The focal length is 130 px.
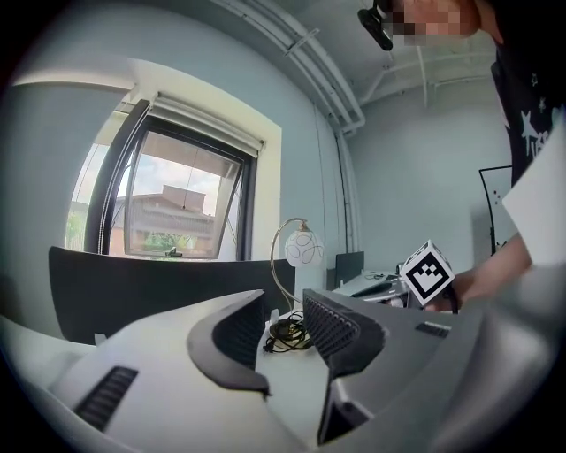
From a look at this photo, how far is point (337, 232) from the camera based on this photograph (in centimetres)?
119.0

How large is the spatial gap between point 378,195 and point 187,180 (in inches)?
74.25

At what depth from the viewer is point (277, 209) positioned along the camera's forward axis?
63.5cm

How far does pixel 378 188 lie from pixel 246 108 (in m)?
1.659

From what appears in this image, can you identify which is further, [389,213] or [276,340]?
[389,213]

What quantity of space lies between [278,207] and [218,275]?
405mm

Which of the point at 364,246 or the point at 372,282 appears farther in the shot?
the point at 364,246

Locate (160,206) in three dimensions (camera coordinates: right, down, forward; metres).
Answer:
(-0.572, -0.093, 0.487)

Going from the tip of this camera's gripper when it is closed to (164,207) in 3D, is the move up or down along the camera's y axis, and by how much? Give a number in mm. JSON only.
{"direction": "up", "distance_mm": 143}

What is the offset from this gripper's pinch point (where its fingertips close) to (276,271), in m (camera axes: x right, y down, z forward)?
(-0.036, 0.112, 0.370)

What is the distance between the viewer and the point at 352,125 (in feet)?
4.759

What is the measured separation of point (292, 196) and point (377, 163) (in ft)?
5.123

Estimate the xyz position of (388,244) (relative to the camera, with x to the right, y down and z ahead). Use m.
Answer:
(1.221, 0.211, 1.319)

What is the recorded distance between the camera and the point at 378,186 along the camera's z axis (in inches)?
56.75

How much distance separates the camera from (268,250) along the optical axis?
64.3 cm

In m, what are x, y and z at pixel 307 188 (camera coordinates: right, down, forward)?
(0.152, -0.246, 0.845)

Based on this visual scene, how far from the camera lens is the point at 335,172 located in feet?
4.434

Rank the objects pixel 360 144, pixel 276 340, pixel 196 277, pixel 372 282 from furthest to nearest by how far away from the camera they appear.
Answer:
pixel 360 144 > pixel 372 282 > pixel 276 340 > pixel 196 277

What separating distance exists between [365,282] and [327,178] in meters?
0.968

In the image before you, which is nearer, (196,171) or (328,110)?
(196,171)

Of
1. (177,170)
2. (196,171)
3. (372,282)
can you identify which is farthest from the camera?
(372,282)

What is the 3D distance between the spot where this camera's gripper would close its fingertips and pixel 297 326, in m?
0.406

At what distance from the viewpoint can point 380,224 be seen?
140.2 cm

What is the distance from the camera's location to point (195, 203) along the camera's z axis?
24.77 inches

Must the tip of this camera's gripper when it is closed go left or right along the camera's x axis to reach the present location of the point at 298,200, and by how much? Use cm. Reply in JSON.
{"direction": "right", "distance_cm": 7.5}

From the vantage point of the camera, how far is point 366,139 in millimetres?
1553

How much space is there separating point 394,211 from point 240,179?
1664mm
